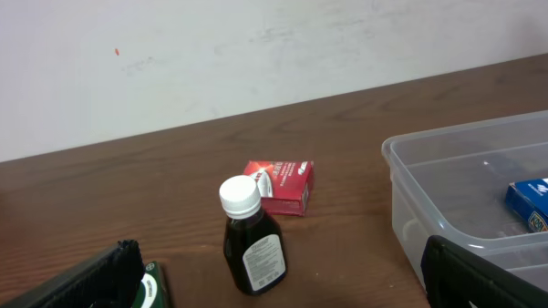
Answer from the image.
Along the horizontal axis, is the end effector right of the red box at pixel (284, 178)?
1. No
2. Yes
1
Choose right or left: where is the white cap at pixel (239, 189) relative to the blue box at pixel (534, 197) in the photo?
1. right
2. left
2
When the white cap at pixel (239, 189) is moved over to the red box at pixel (284, 178), does it end up farther from the camera or closer to it?
1. farther
2. closer
1
